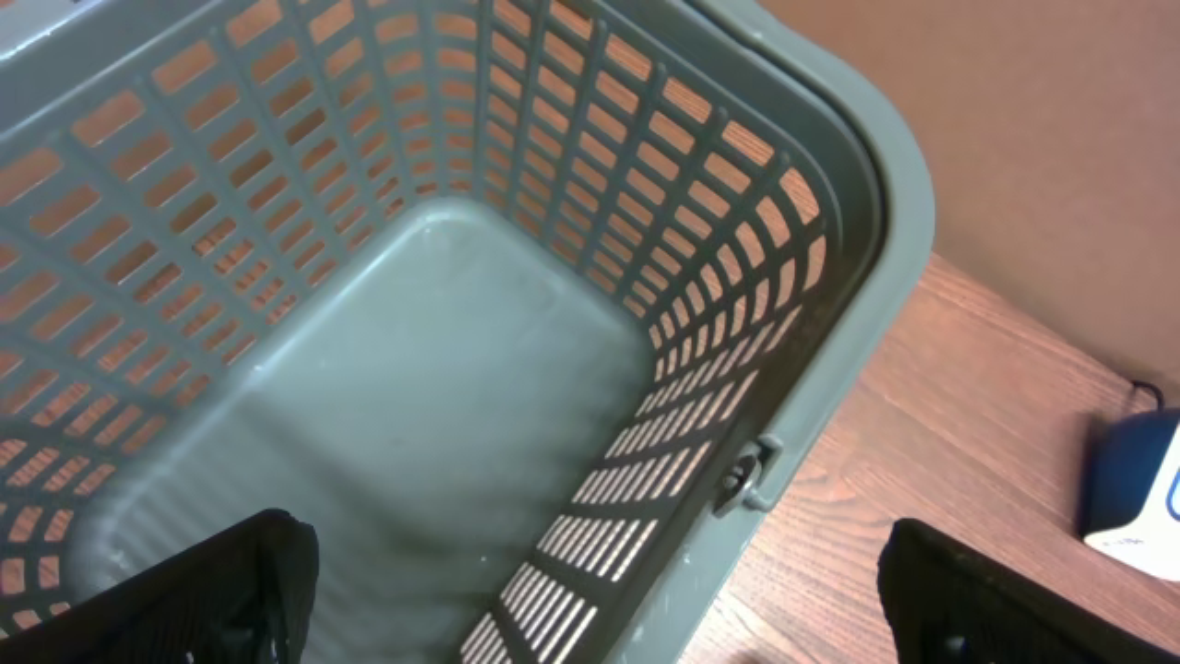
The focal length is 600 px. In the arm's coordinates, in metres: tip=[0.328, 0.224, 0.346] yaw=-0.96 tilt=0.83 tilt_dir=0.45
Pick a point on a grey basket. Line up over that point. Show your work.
Grey basket: at (867, 203)
Going straight down, the gripper lands at: (502, 555)
Offset right in the picture ≈ 0.118 m
Offset up in the picture ≈ 0.122 m
Picture right, in the arm's axes = (cos(yaw), sin(yaw)) = (cos(-0.96), sin(-0.96)) = (0.574, -0.819)
Picture up, in the arm's axes = (-sin(yaw), cos(yaw)) = (0.819, 0.574)
Move = offset right · picture right + offset up · picture up = 0.118 · (0.574, -0.819) + 0.122 · (0.819, 0.574) = (0.168, -0.027) m
New position = tip + move = (0.328, 0.224) + (0.168, -0.027) = (0.496, 0.197) m
Length of the move = √(0.168² + (-0.027)²) = 0.170 m
Lined up already (within 0.02 m)? 0.170 ≥ 0.02, so no
